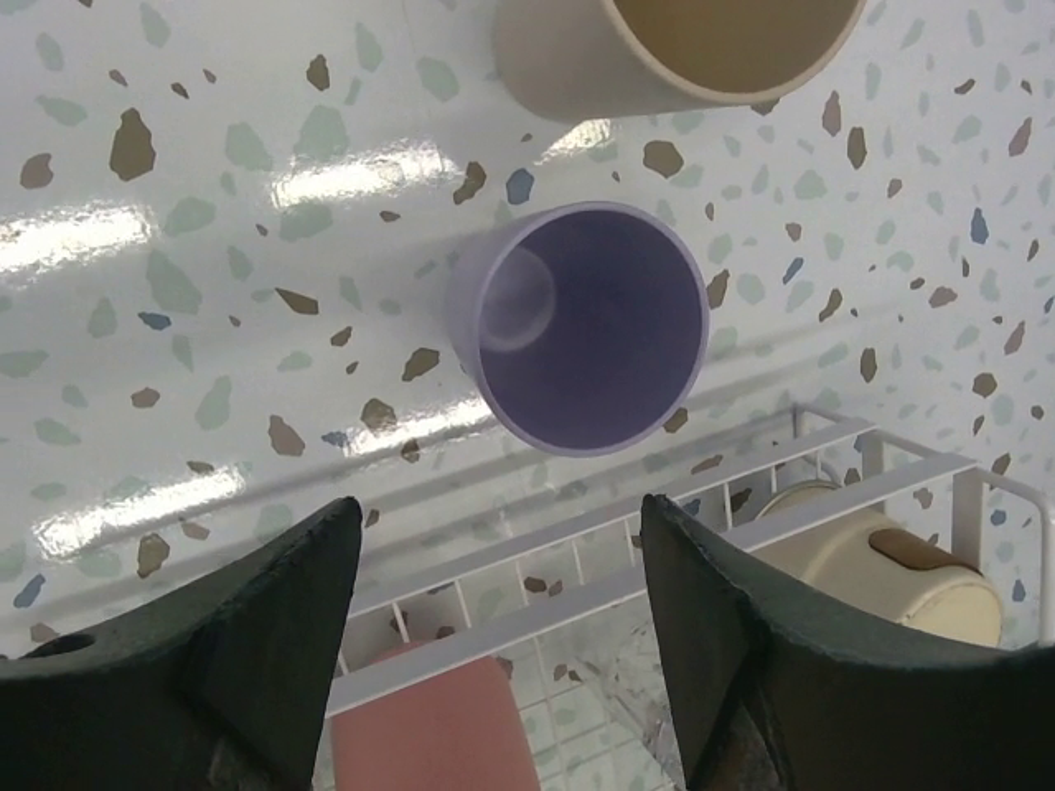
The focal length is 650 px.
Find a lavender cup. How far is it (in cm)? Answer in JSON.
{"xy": [581, 327], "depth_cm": 27.2}
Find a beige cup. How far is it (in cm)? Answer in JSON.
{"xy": [676, 50], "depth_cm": 23.9}
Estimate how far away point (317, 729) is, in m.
0.12
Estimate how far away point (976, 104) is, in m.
0.35
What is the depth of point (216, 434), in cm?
26.7
